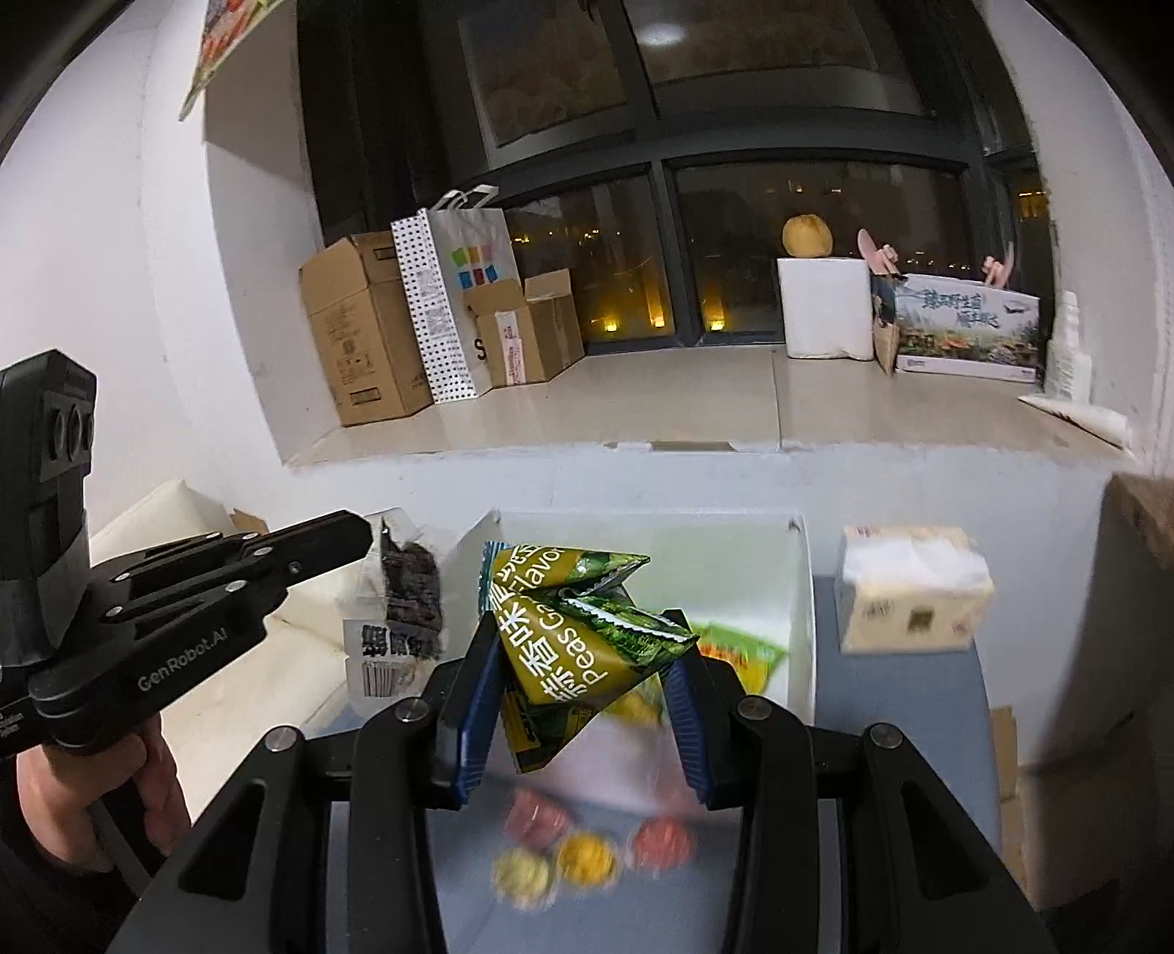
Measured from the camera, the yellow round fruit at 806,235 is 60.5 cm away.
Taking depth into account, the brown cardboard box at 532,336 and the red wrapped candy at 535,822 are 77.1 cm apart.
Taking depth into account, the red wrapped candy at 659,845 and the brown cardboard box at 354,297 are 94.5 cm apart.
